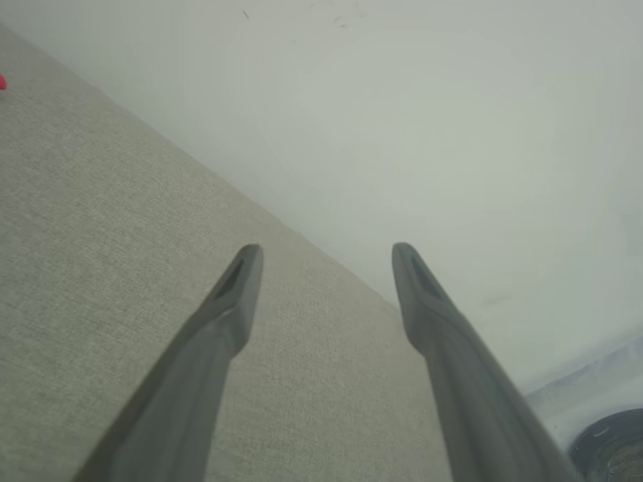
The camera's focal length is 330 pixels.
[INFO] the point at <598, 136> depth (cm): 59.8
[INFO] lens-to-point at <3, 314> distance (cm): 16.9
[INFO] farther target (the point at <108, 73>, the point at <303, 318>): point at <108, 73>
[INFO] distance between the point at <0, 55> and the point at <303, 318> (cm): 37.7
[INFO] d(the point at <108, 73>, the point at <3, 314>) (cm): 47.2
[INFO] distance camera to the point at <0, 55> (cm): 28.9
